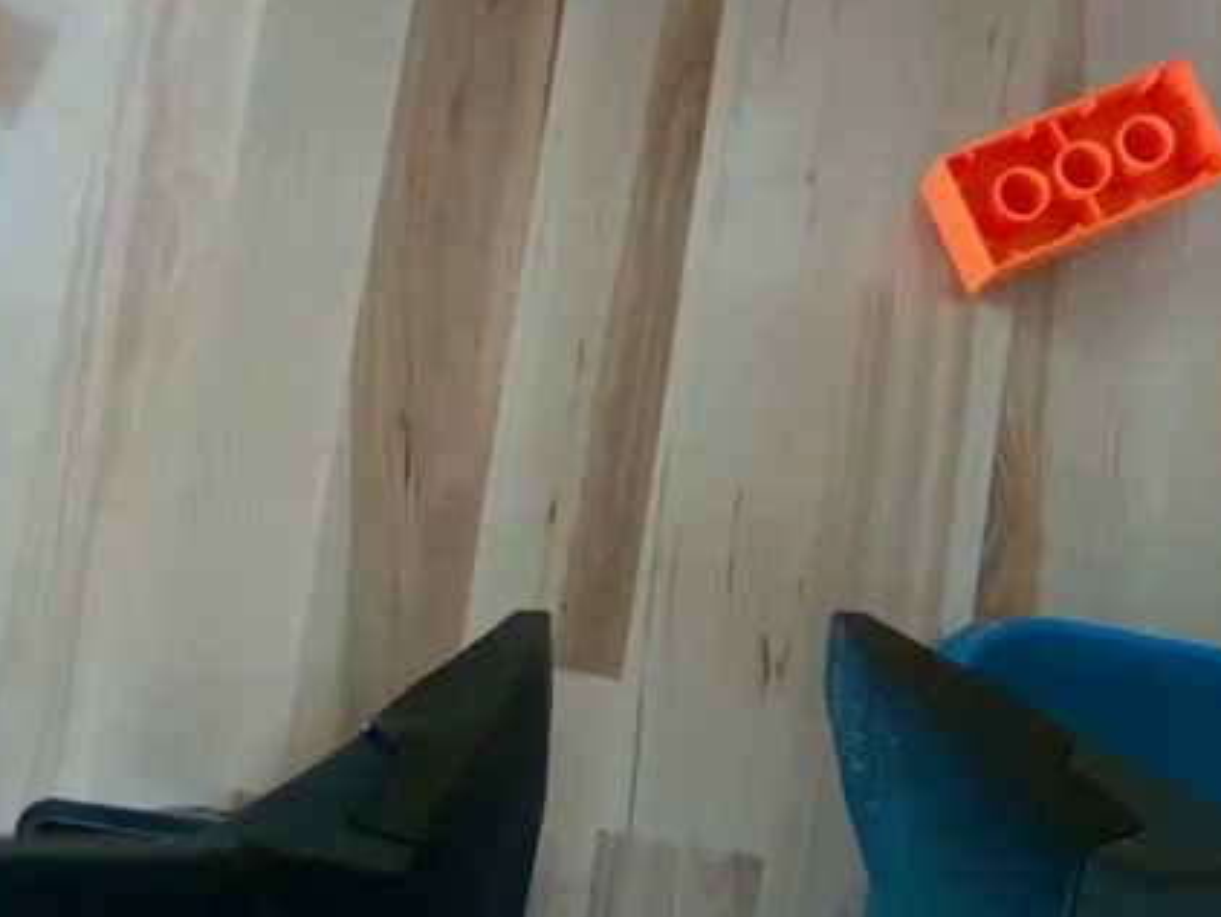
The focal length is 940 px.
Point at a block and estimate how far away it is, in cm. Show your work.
Location: (1124, 151)
Opposite edges: (1051, 112), (1103, 232)
Span in the image = sqrt((1103 - 1051)^2 + (232 - 112)^2) = 131 px
Real span: about 3.2 cm
Depth = focal length * real span / span in the image = 940 * 3.2 / 131 = 23.0 cm
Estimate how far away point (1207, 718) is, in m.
0.189
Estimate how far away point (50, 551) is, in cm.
26.6
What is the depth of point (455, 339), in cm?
26.0
